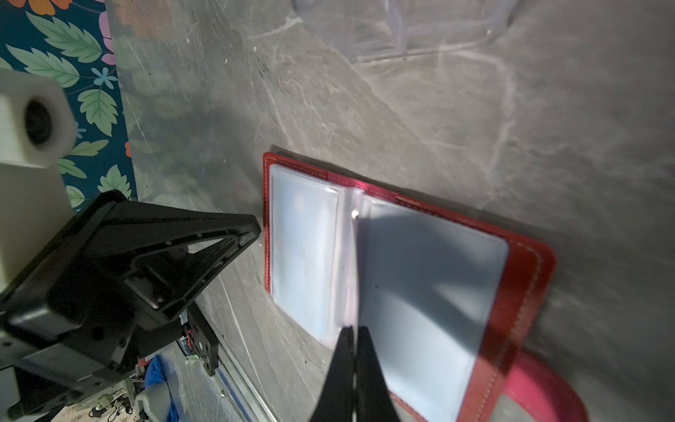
<question>Length of the straight line joining the surface at (561, 116) and the surface at (512, 131)? Measure in m.</question>
<answer>0.013 meters</answer>
<question>What's the distance from my viewpoint to the surface at (393, 156)? Measure in m.</question>
<answer>0.106 meters</answer>
<question>i need the depth for the surface at (533, 283)
Measure in m.</question>
<answer>0.080 meters</answer>
<question>What depth does the camera see the surface at (561, 116) at? Measure in m.</question>
<answer>0.070 meters</answer>
<question>what is distance of the surface at (209, 310) to the camera
Measure in m.</question>
<answer>0.322 meters</answer>
